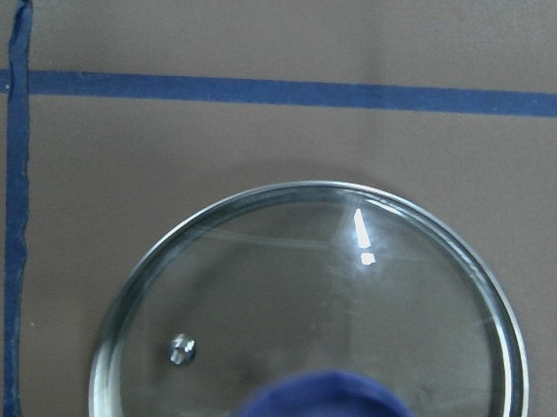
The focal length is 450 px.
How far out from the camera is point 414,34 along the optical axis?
0.18 meters

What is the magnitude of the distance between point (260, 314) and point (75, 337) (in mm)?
79

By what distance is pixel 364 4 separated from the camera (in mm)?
184

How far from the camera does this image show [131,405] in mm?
192

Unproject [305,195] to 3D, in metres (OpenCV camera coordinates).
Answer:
(0.011, -0.005, 0.187)

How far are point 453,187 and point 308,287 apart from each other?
0.07 m

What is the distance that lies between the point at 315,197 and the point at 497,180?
0.08 metres

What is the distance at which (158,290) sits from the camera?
7.49 inches

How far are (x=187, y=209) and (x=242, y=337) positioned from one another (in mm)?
58

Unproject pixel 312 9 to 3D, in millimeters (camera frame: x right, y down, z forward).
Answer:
(14, -81, 184)

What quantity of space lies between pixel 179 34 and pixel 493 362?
18.9 cm

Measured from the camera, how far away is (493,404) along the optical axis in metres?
0.19

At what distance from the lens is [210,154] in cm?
18.9

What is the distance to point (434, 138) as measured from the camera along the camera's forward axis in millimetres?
186

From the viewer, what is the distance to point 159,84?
0.19 metres

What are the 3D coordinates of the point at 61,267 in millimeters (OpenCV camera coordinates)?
(-91, 25, 193)

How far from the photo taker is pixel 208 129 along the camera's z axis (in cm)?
18.8

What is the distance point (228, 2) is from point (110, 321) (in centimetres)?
14.1
